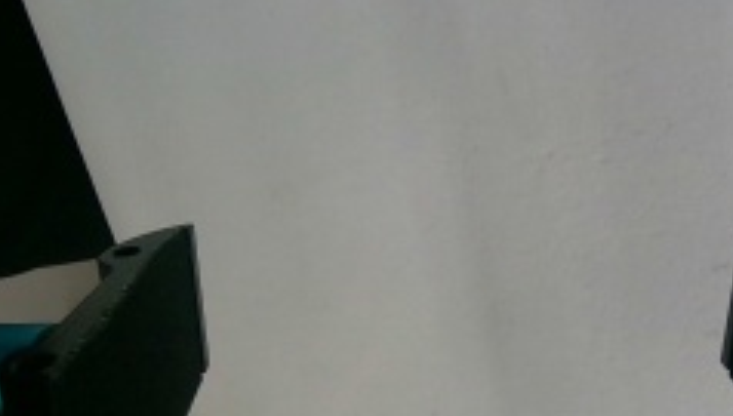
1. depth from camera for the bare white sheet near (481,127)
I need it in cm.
Around 24.2 cm.
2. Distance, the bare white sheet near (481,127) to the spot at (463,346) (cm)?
Around 8.7 cm.
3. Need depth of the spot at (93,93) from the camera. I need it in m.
Around 0.249 m.
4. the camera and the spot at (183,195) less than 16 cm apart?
No.
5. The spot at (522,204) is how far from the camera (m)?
Around 0.249 m.
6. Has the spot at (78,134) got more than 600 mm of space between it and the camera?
No.
